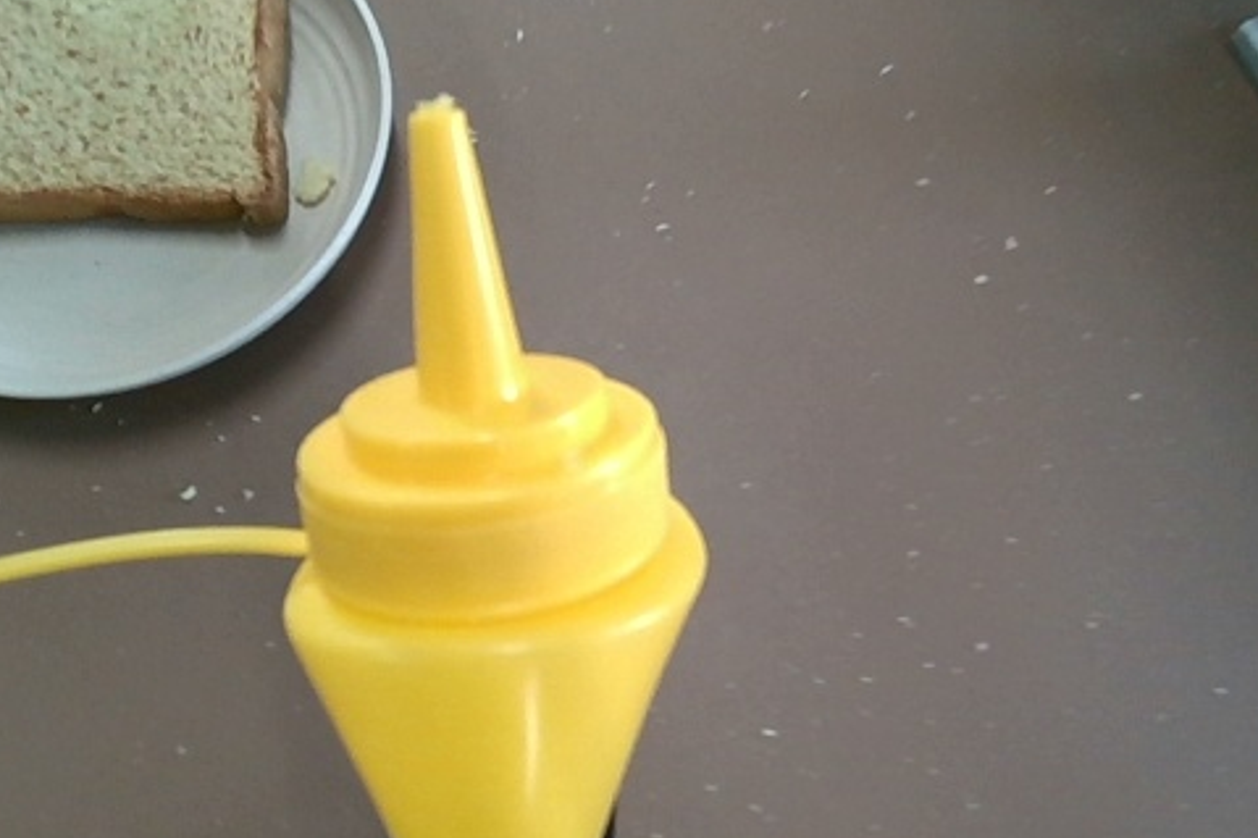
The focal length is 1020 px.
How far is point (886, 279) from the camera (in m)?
0.35
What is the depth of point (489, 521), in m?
0.10
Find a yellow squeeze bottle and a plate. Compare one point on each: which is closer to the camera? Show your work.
Yellow squeeze bottle: at (500, 573), depth ≈ 10.3 cm
Plate: at (80, 308), depth ≈ 33.7 cm
Comparison: 10.3 < 33.7
Closer: yellow squeeze bottle
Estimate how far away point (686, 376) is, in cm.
33.9
